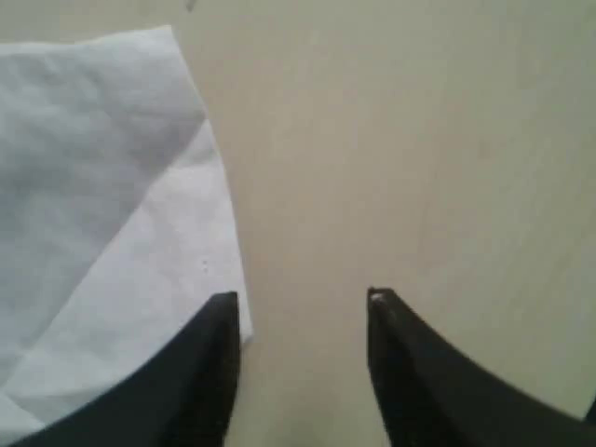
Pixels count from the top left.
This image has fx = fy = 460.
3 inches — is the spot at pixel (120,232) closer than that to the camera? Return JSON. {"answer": false}
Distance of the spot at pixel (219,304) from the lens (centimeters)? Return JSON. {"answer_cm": 10.7}
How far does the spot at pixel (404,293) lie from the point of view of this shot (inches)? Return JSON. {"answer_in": 6.8}
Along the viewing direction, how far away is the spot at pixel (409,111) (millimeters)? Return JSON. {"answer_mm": 161}
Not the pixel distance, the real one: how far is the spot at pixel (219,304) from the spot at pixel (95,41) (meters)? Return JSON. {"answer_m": 0.103}
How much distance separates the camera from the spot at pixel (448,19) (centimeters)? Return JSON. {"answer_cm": 15.5}
